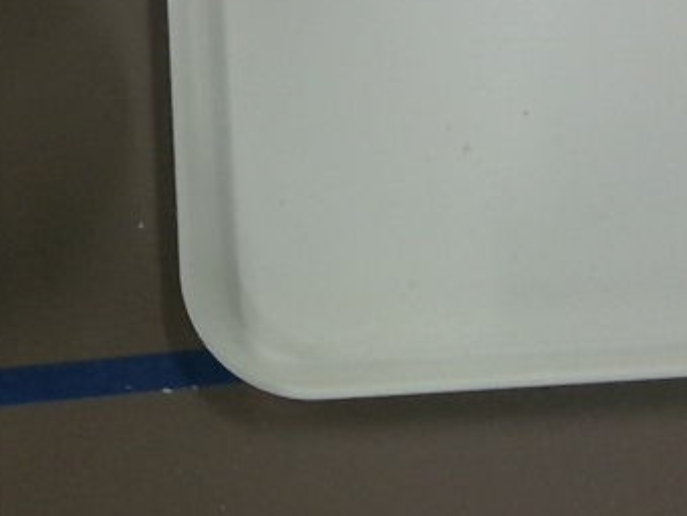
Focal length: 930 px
What's the depth of the point at (518, 27) in this frame?
Looks like 10.7 inches.
Find the distance between the point at (262, 412) and the camera.
That's 10.1 inches.
At what distance from the camera does the point at (111, 216) appear?
10.1 inches from the camera.
quick q: the point at (623, 369) under 20 inches from the cam?
yes
Taking depth into account, what's the distance between the point at (329, 232) and the point at (1, 184)?
I'd say 3.7 inches.
Need depth of the point at (440, 430) from the camera.
Around 10.3 inches.
I'd like the distance from the camera to the point at (1, 184).
The depth is 10.0 inches.
How far is the point at (623, 369) located from the point at (262, 412)?
That's roughly 3.8 inches.
